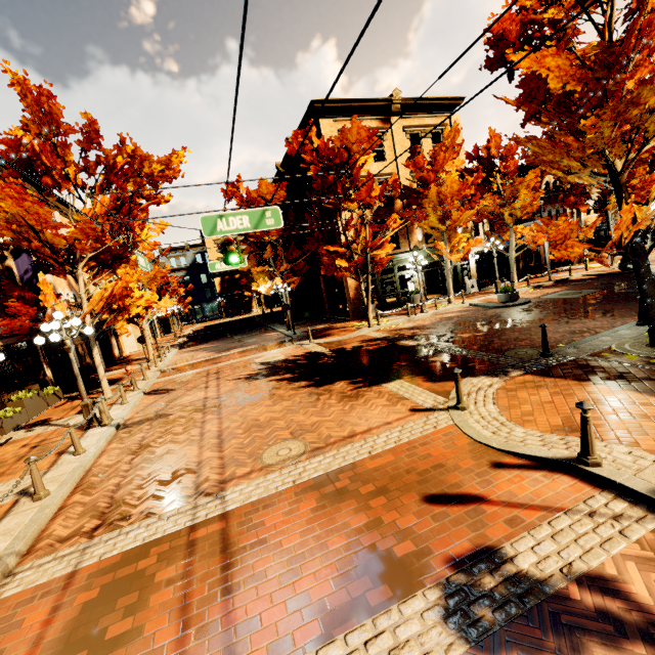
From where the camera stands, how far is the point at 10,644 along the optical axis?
3586 mm

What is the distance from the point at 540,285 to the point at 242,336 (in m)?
22.4

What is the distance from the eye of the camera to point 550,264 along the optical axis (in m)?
30.1

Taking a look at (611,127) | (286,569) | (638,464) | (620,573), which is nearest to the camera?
(620,573)

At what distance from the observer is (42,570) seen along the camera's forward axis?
4.62 meters

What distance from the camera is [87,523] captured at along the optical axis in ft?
18.1

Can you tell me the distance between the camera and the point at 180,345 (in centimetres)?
2858

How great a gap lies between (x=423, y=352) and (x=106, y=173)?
551 inches

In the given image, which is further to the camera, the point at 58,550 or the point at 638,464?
the point at 58,550

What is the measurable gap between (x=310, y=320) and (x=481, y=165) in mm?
16715

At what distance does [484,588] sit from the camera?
3.18 m

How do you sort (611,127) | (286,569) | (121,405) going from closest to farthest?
(286,569)
(611,127)
(121,405)

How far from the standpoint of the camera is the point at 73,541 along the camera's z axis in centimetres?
512

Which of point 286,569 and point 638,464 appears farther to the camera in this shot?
point 638,464

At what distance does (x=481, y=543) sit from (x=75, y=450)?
30.5ft

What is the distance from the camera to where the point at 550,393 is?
679cm

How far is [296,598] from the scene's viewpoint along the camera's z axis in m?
3.47

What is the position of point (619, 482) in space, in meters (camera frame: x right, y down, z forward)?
(3.54, 1.88, 3.97)

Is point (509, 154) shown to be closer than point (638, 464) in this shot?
No

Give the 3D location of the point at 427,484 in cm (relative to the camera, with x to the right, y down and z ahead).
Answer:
(147, 231, 482)

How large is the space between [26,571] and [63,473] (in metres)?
3.13

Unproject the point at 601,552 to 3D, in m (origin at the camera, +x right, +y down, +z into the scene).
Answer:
(2.77, 2.27, 3.31)

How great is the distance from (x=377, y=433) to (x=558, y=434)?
10.1ft
